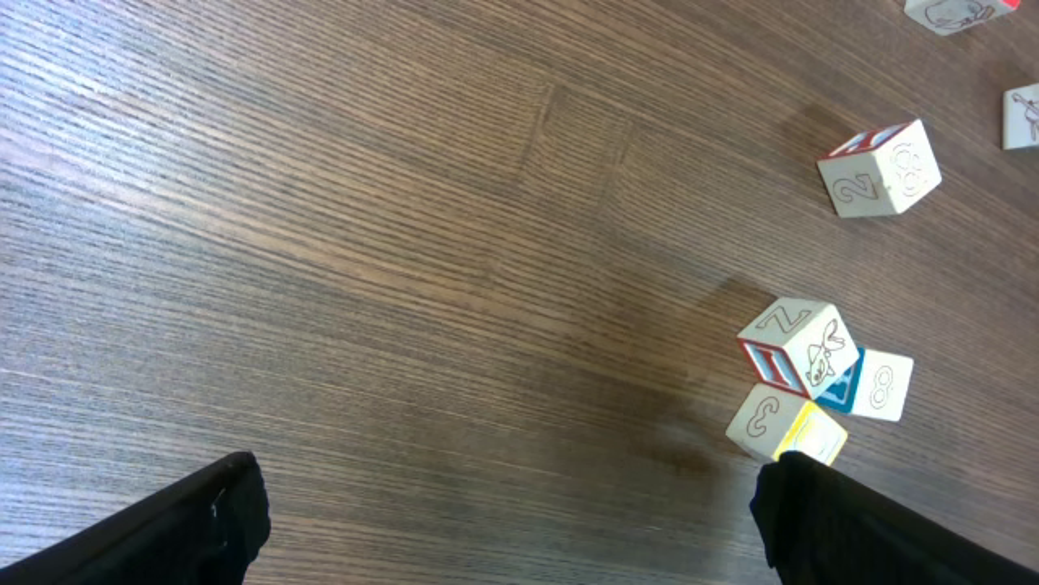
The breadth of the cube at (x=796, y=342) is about 4.2 cm.
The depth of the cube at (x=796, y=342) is 21.1 cm.
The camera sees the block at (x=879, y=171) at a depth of 21.7 cm.
